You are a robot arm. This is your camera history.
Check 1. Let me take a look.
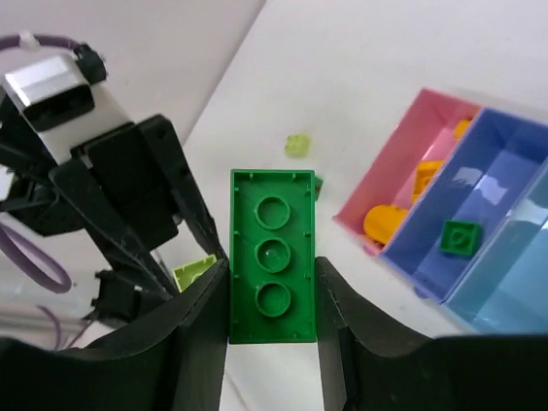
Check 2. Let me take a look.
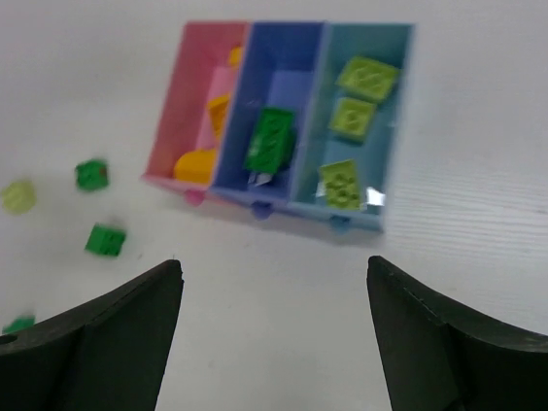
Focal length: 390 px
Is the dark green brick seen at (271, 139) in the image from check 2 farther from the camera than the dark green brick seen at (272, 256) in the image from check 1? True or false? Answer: true
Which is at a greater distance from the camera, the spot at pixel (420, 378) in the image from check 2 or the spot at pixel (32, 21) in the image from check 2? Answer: spot at pixel (32, 21) in the image from check 2
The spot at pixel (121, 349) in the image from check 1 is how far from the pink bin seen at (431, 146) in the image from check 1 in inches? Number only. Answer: 17
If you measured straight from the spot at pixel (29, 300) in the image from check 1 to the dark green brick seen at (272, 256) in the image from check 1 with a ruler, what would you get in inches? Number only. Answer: 21
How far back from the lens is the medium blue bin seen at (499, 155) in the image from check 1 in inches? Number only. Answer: 15
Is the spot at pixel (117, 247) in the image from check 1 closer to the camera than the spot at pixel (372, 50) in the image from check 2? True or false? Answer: true
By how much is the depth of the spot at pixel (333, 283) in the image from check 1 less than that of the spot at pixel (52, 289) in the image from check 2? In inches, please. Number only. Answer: 14
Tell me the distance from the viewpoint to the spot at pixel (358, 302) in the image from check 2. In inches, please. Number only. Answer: 14
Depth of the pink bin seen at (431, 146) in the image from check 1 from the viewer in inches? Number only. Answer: 17
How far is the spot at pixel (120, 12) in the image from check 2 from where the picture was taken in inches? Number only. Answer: 21
